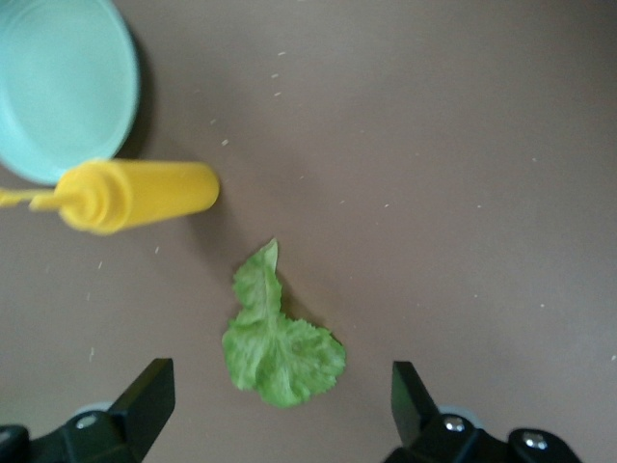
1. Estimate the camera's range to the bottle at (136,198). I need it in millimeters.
245 mm
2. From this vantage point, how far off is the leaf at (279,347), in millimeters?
373 mm
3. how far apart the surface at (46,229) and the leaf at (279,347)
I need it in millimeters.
296 mm
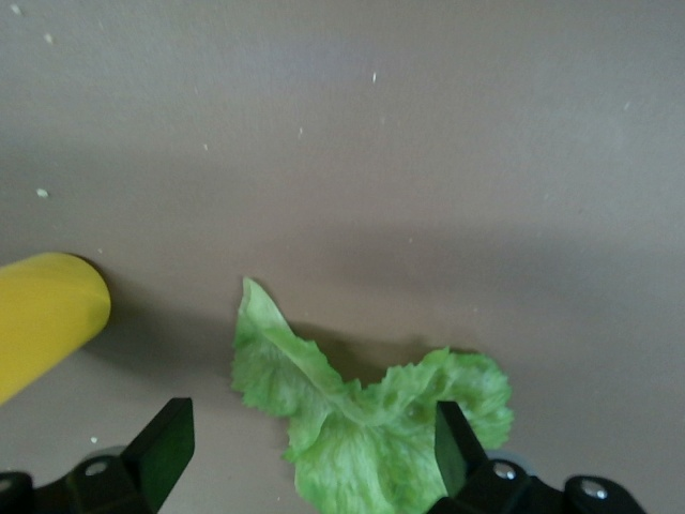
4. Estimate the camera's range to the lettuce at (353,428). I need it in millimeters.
215 mm
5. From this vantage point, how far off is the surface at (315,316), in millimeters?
210 mm
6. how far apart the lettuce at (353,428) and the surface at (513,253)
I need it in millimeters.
121 mm
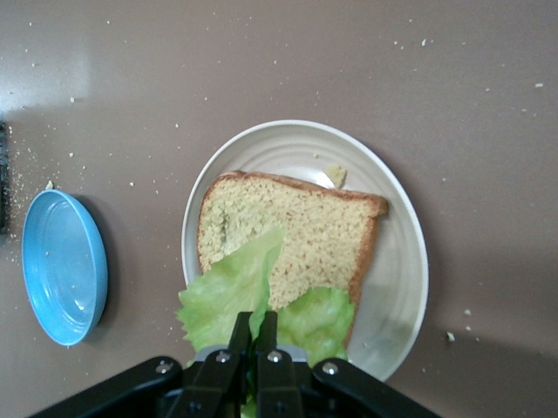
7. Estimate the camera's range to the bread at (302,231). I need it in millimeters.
232 mm
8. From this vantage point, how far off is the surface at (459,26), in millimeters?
195 mm
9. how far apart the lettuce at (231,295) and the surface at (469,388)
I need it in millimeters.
156 mm
